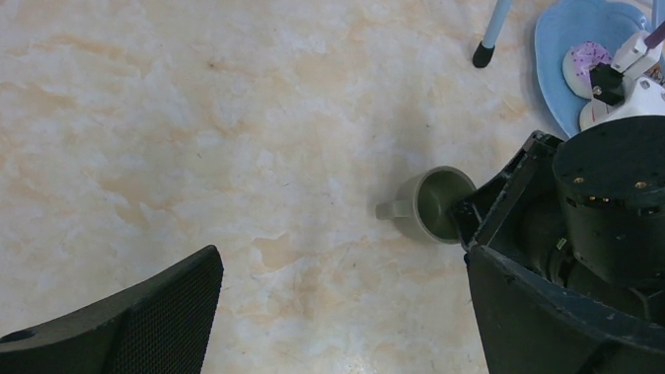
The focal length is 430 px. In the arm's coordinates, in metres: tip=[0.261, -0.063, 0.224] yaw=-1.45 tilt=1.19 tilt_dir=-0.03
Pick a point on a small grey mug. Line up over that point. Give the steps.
Small grey mug: pixel (440, 187)
Spot straight below the gripper: (250, 297)
Gap right in the image: about 0.144 m
Gap up in the image: about 0.090 m
Image right, in the arm's axes = (cos(yaw), sin(yaw)) = (cos(-1.45), sin(-1.45)) = (0.121, -0.993)
Image up, in the arm's axes = (-sin(yaw), cos(yaw)) = (0.993, 0.121)
Move = gap right * image right + gap up * image up = 0.144 * (0.121, -0.993) + 0.090 * (0.993, 0.121) = (0.107, -0.132) m
Target = tip + move = (0.261, -0.063) + (0.107, -0.132) = (0.368, -0.195) m
Length of the move = sqrt(0.107^2 + (-0.132)^2) = 0.170 m
Lined up already (within 0.02 m)? 0.170 >= 0.02, so no
